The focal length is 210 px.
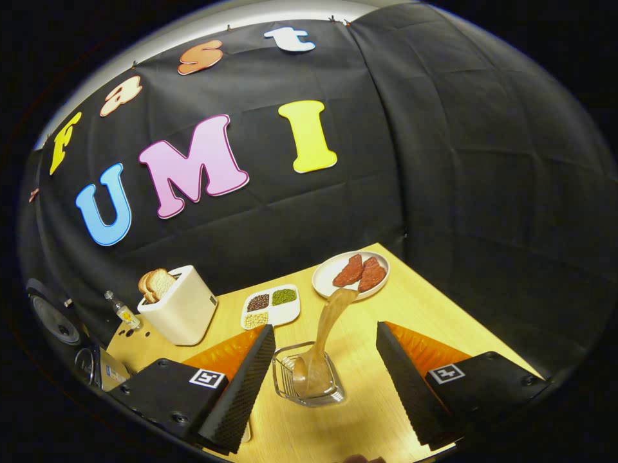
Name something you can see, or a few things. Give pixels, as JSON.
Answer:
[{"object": "glossy metal wire chopstick holder", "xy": [289, 392]}]

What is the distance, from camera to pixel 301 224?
0.773 m

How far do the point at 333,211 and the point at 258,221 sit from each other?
0.943ft

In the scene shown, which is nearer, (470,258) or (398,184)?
(470,258)

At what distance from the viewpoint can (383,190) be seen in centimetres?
83.7

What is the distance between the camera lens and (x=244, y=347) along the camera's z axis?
10.2 centimetres

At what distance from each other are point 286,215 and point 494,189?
0.746 meters

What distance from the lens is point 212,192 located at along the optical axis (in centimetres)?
66.0

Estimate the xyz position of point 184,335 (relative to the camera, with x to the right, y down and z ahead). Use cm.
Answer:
(-32.5, 29.4, 39.2)

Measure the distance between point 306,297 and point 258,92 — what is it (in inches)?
32.34

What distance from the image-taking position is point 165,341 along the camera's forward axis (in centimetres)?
42.9

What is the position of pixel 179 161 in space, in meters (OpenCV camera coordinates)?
(-0.467, -0.286, 0.599)

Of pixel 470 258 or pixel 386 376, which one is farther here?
pixel 470 258

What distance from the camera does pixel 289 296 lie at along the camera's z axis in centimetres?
51.6

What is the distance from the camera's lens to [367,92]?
0.703m

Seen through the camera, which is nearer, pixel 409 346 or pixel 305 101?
pixel 409 346

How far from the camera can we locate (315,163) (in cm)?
73.1

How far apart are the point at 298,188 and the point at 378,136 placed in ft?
1.458
